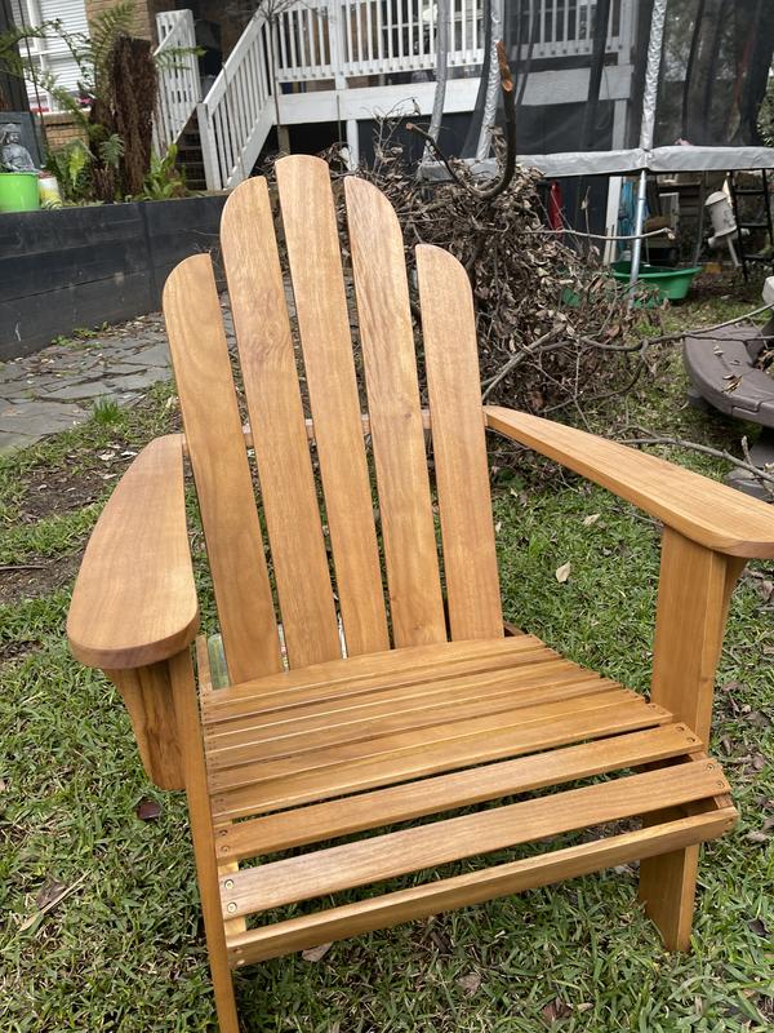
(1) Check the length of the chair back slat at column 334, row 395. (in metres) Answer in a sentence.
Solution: A ruler laid along the chair back slat at column 334, row 395 would read about 0.69 m.
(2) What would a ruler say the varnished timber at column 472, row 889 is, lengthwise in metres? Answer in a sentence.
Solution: Judging from the image, the varnished timber at column 472, row 889 is about 0.53 m long.
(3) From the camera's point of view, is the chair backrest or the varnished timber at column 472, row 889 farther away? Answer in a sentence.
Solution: Of the varnished timber at column 472, row 889 and the chair backrest, the camera is farther from the chair backrest.
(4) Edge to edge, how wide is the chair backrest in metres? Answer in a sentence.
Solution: Measured across, the chair backrest comes to 0.41 m.
